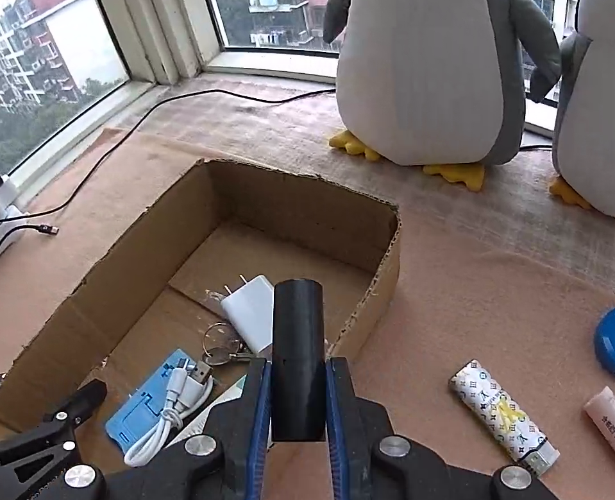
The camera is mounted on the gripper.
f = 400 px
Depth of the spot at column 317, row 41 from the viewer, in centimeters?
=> 48.6 centimeters.
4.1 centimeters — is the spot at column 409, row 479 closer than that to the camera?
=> No.
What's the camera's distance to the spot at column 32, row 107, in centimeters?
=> 44.8 centimeters.
